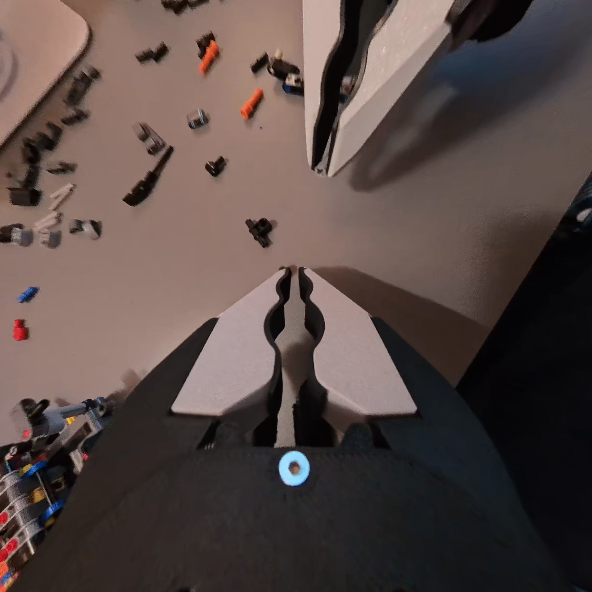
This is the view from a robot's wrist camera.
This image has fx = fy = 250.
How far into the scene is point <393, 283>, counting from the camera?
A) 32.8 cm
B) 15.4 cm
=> B) 15.4 cm
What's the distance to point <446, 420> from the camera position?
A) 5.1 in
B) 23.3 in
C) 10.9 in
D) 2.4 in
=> D) 2.4 in
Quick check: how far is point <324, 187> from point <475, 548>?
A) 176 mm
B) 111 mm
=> A) 176 mm
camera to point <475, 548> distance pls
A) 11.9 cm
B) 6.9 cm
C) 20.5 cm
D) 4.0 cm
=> D) 4.0 cm
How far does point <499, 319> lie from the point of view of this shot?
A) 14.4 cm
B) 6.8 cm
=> A) 14.4 cm
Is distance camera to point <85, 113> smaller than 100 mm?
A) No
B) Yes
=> A) No
